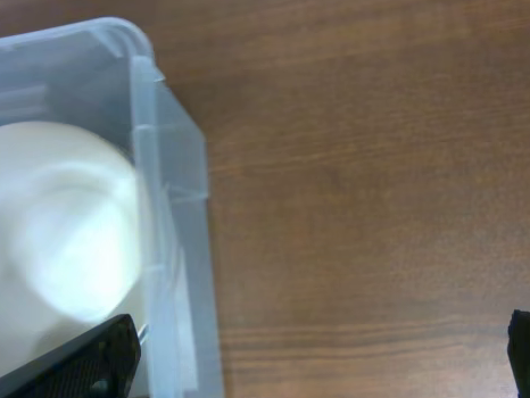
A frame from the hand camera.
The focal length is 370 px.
<question>Which side of the fingers is the container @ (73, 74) on, and how far over? A rough figure will do.</question>
<answer>171mm to the left, roughly.</answer>
<question>The container: how far above or below the gripper axis, as the wrist camera sees it? A rough figure will do.</question>
<answer>I'd say 45mm up.</answer>
<question>How far must I push the gripper forward so the fingertips line up with the container? A rough figure will do.</question>
<answer>Estimated 199mm.</answer>
